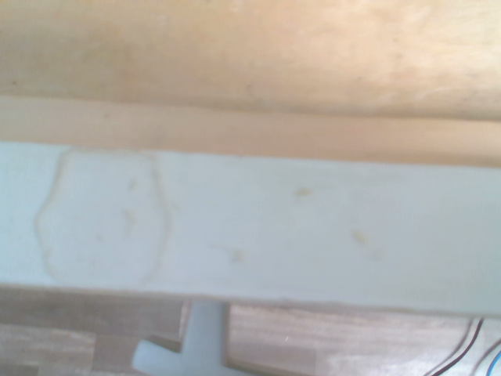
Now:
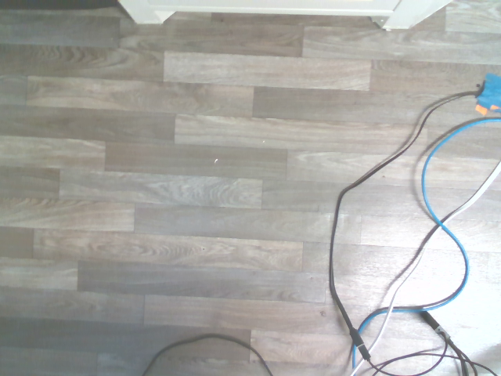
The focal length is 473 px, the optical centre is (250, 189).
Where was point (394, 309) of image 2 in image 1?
out of view
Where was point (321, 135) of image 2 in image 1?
[356, 333]
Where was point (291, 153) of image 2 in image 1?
[321, 354]
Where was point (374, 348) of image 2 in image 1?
out of view
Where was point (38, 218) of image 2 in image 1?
out of view
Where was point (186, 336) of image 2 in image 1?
out of view
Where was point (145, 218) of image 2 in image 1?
out of view
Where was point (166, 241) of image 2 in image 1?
out of view
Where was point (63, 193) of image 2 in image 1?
out of view
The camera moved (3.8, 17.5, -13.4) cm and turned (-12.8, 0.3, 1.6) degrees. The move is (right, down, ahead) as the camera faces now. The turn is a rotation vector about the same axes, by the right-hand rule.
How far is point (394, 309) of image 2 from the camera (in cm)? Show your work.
In image 1: out of view, so can't triangulate
Depth by eye ≈ 104.6 cm
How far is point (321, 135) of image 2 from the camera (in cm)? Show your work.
In image 1: (356, 333)
Lens distortion: small
Corrected for the turn = (356, 333) rotated by (12.8, -0.3, -1.6) degrees = (352, 220)
Parallax in y = 220 − 135 = 85 px
Pixels from centre = 220 − 189 = 31 px
Depth = (focal length × move down − pixels from centre × move ahead) / parallax = (473 × 17.5 − 31 × (-13.4)) / 85 = (8277.5 − (-415.4)) / 85 = 8692.9 / 85 = 102.3 cm
